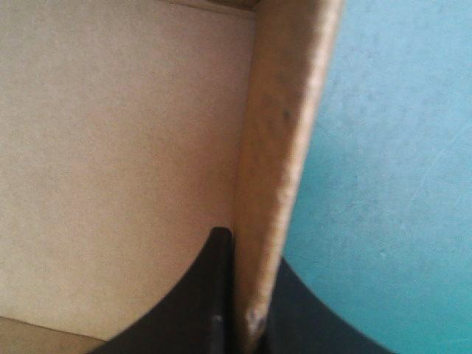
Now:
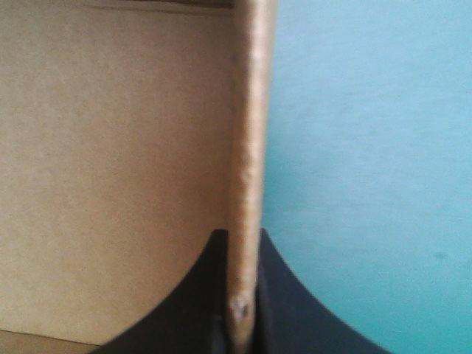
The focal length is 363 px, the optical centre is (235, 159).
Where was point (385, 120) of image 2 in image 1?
out of view
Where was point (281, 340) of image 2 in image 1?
on the gripper
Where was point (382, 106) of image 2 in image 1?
out of view
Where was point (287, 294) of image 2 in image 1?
on the gripper
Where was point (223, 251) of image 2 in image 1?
on the gripper
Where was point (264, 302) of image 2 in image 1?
on the gripper
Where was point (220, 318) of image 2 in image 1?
on the gripper
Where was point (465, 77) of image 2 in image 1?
out of view
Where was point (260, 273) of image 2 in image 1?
on the gripper
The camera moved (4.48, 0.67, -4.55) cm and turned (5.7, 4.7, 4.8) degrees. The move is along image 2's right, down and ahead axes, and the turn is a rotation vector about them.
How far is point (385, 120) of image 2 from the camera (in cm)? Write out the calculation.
In image 1: out of view, so can't triangulate
Depth by eye ≈ 21.2 cm
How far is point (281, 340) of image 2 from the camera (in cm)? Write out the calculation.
In image 1: it moves with the camera, so can't triangulate
Depth by eye ≈ 6.3 cm
